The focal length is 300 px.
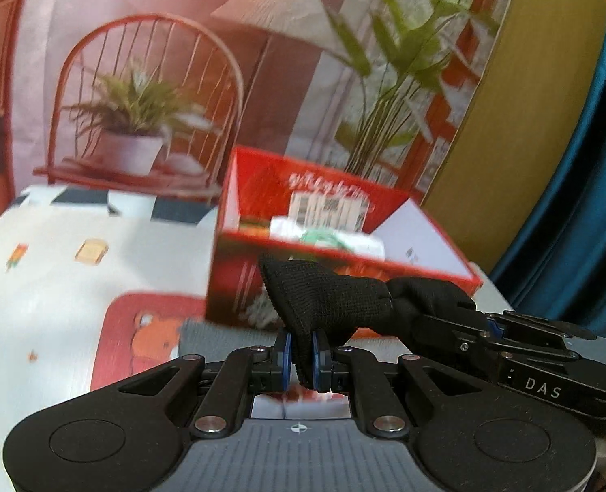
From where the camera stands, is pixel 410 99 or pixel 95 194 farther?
pixel 410 99

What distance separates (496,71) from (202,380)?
804mm

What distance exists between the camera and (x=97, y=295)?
267mm

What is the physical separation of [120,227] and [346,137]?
45.8 cm

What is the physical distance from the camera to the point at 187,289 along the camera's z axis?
0.323 m

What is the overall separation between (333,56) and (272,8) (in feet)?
0.486

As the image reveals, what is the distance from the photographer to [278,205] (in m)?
0.449

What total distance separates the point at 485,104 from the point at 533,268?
432 millimetres

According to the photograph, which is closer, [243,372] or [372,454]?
[372,454]

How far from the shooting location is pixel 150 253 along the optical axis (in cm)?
34.7

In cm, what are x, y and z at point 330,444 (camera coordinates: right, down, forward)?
(0.6, 4.0, 5.2)

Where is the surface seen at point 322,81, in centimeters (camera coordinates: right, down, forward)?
(3.7, -31.3, 51.5)

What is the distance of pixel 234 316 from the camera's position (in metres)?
0.275

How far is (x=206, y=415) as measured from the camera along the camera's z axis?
0.195ft

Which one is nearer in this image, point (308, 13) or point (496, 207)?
point (308, 13)

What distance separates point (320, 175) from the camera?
432 mm

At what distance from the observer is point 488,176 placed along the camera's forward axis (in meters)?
0.645

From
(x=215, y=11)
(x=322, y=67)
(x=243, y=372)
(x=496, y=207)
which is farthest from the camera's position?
(x=496, y=207)

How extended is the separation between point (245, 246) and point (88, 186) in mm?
519

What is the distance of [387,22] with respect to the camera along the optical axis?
45.2cm

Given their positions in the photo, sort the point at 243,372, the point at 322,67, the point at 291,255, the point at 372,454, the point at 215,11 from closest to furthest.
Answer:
the point at 372,454, the point at 243,372, the point at 291,255, the point at 215,11, the point at 322,67

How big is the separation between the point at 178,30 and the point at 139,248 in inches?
14.98

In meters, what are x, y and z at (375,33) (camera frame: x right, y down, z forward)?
(0.139, -0.410, 0.465)
